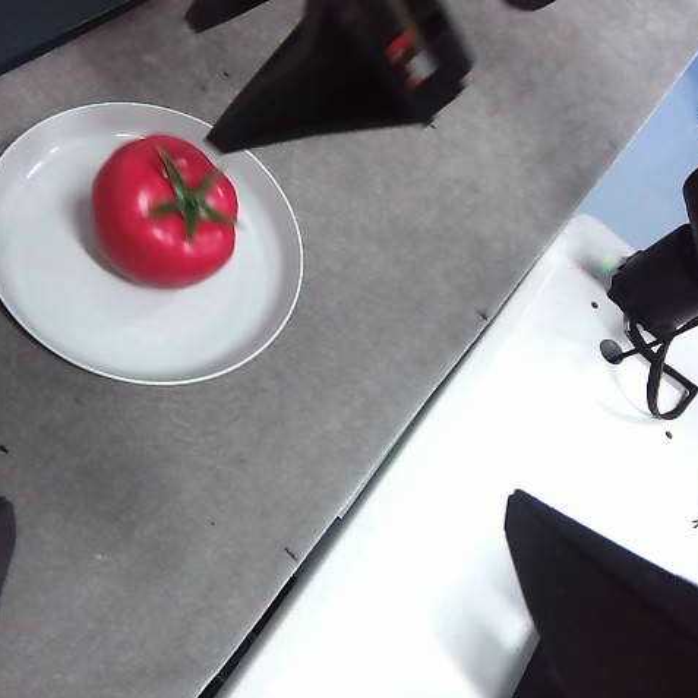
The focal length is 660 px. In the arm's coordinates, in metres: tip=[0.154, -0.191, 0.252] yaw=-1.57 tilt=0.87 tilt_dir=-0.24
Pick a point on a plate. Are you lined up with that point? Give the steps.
Plate: pixel (62, 294)
Spot straight below the gripper: (140, 630)
Gap right in the picture ≈ -0.058 m
Gap up in the picture ≈ 0.172 m
Picture right, in the arm's axes = (cos(yaw), sin(yaw)) = (cos(-1.57), sin(-1.57)) = (0.001, -1.000)
Picture up, in the arm's axes = (-sin(yaw), cos(yaw)) = (1.000, 0.001)
Move = gap right · picture right + gap up · picture up = -0.058 · (0.001, -1.000) + 0.172 · (1.000, 0.001) = (0.172, 0.058) m
Target = tip + move = (0.154, -0.191) + (0.172, 0.058) = (0.326, -0.133) m
Distance to move = √(0.172² + 0.058²) = 0.182 m
Lined up (within 0.02 m)? 0.182 ≥ 0.02, so no
